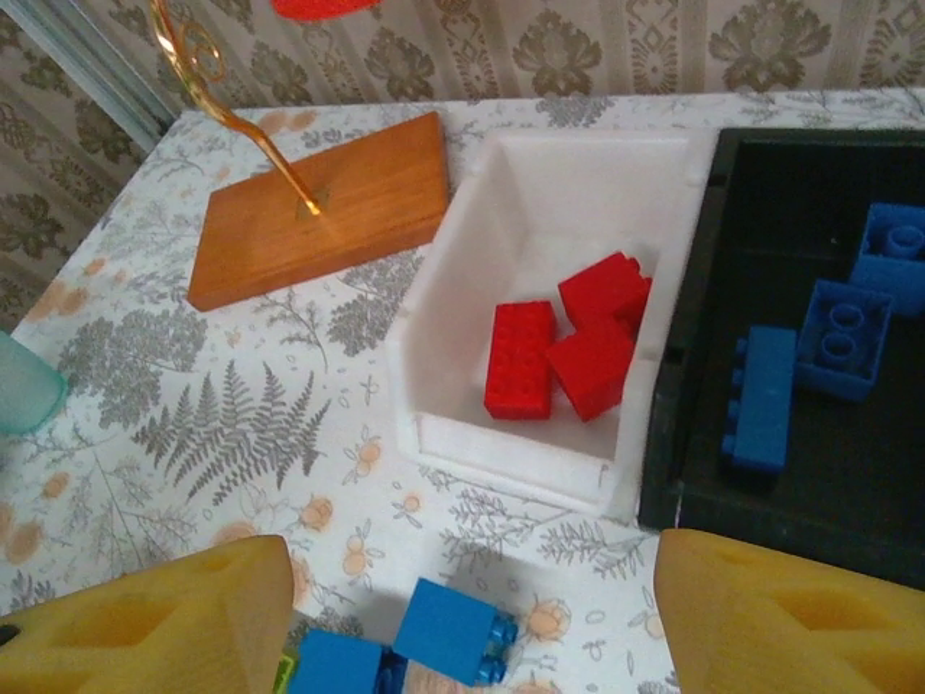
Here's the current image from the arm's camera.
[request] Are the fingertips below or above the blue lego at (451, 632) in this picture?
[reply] Above.
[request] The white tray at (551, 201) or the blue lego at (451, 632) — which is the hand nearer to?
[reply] The blue lego.
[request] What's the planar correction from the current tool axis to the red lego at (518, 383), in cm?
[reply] Right by 2.7 centimeters and down by 6.8 centimeters.
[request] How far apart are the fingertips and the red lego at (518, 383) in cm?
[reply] 19.8 centimeters.
